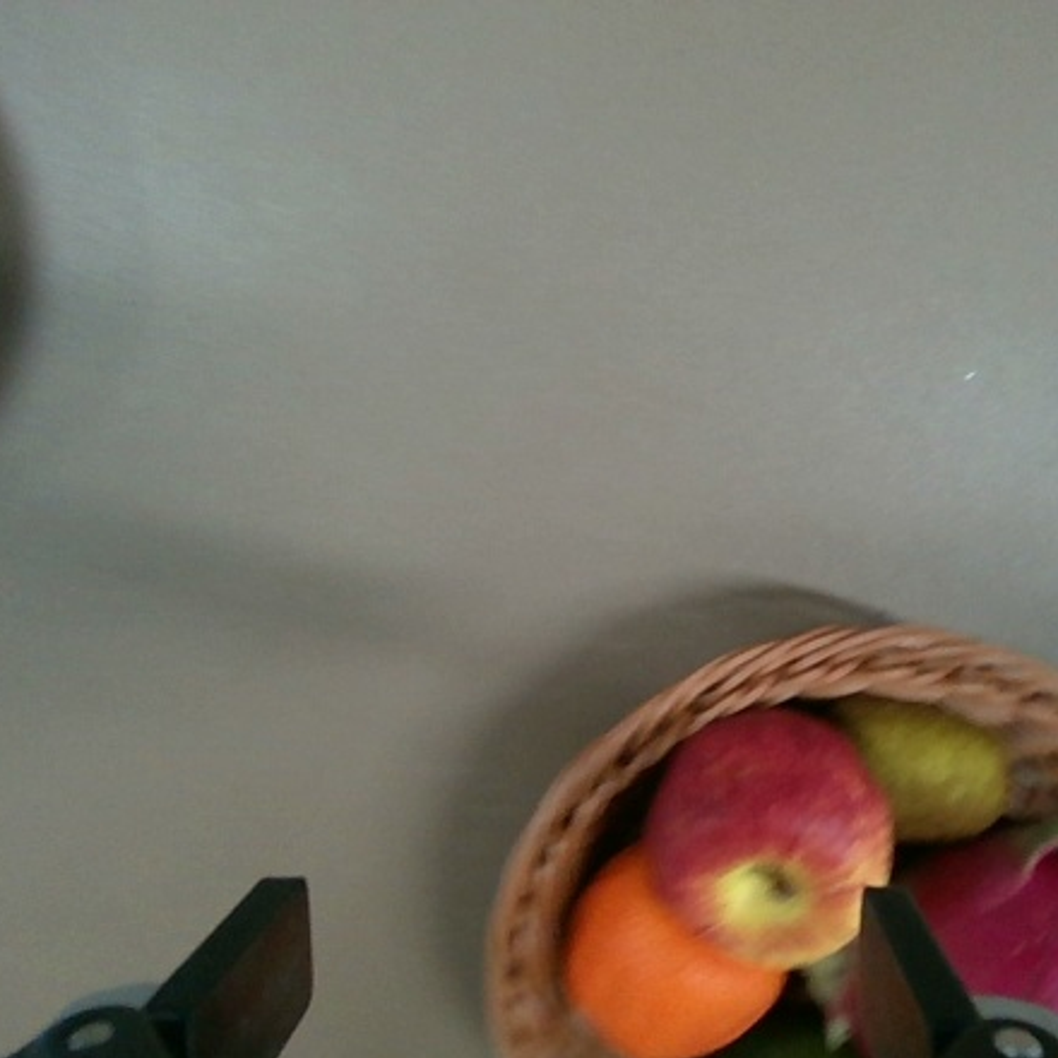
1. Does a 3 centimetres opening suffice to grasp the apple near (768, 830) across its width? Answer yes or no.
no
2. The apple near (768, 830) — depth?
Looks like 0.256 metres.
